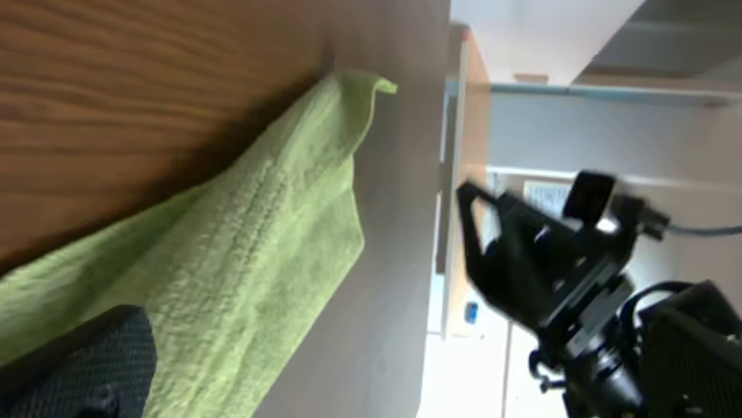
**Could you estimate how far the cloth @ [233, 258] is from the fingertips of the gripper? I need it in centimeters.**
12 cm

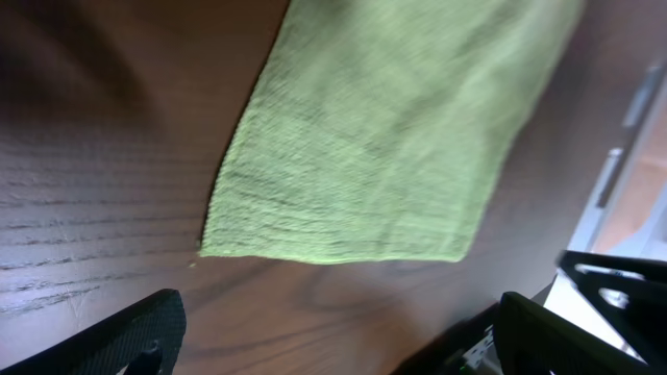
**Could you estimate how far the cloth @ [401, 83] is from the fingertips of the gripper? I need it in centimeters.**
17 cm

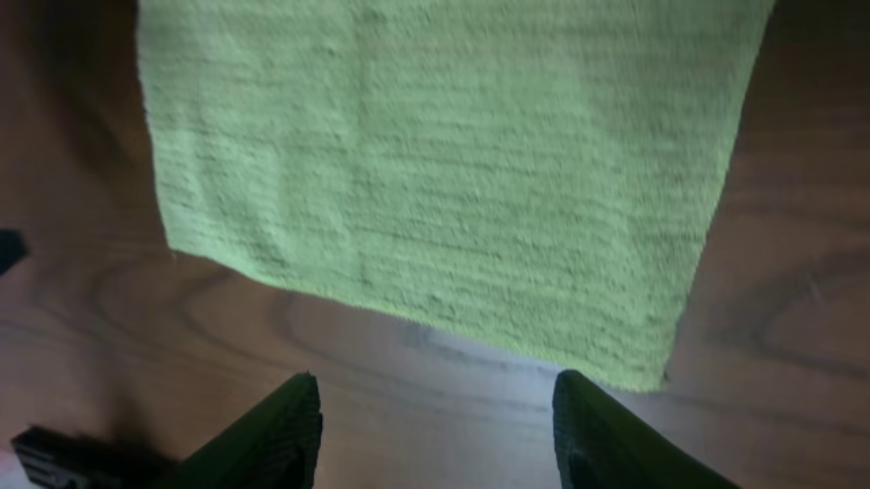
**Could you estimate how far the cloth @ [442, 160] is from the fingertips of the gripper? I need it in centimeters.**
12 cm

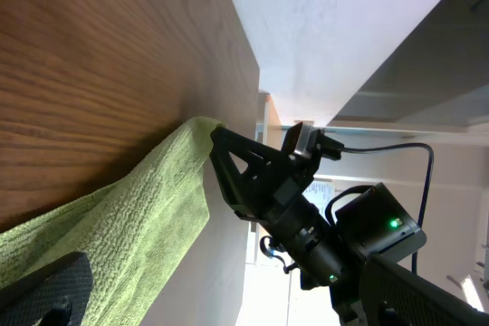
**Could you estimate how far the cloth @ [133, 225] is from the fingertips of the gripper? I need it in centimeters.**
11 cm

